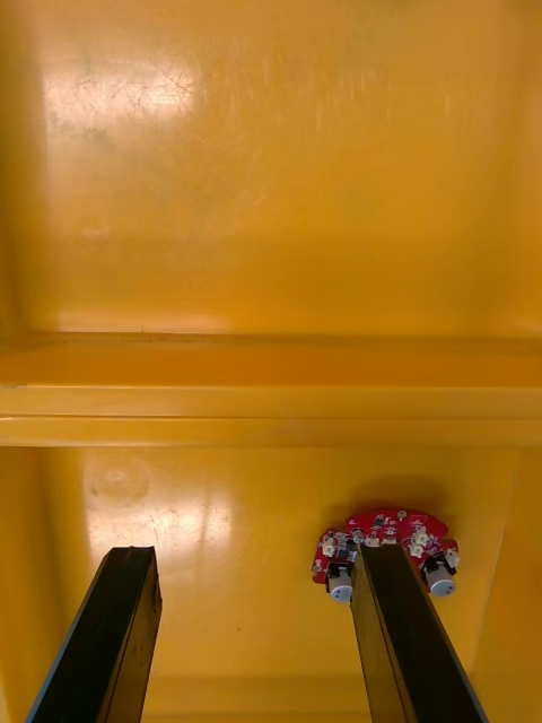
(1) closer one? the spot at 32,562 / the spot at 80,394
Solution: The spot at 80,394
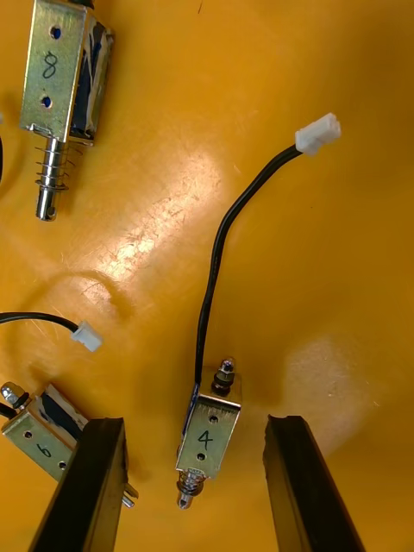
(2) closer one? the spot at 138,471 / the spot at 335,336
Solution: The spot at 335,336
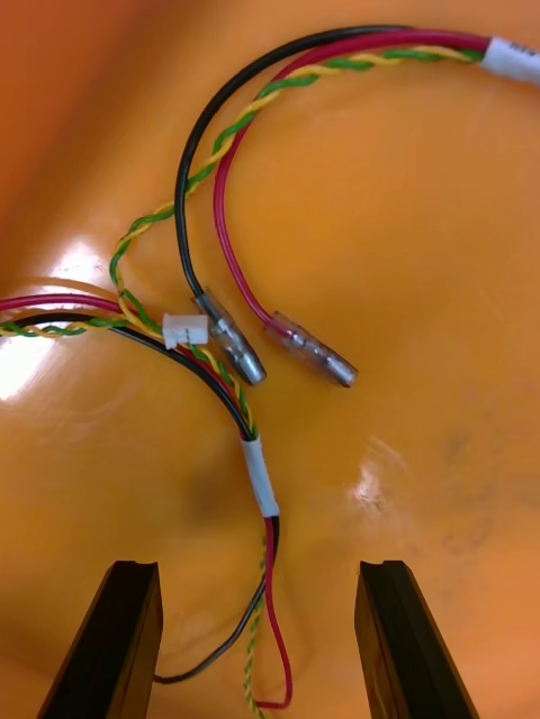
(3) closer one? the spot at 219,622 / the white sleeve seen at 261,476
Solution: The white sleeve seen at 261,476
